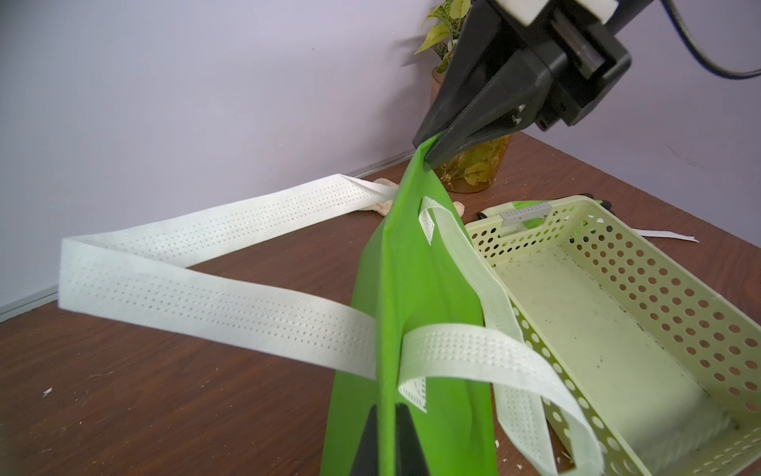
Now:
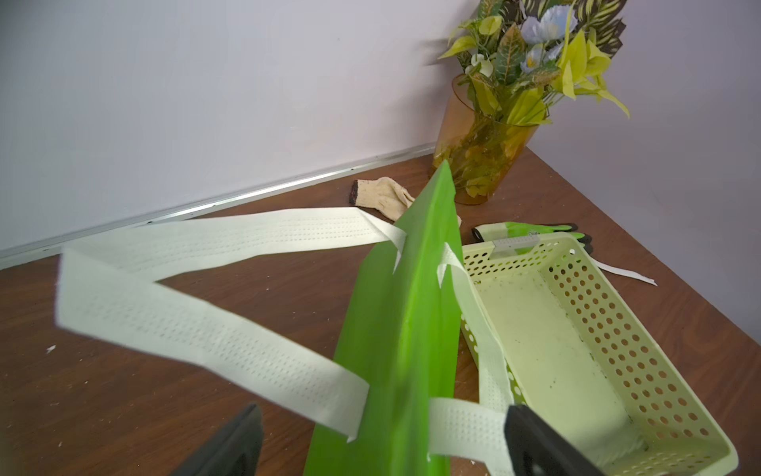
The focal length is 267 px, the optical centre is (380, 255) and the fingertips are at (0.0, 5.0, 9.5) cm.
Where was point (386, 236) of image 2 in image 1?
[377, 192]
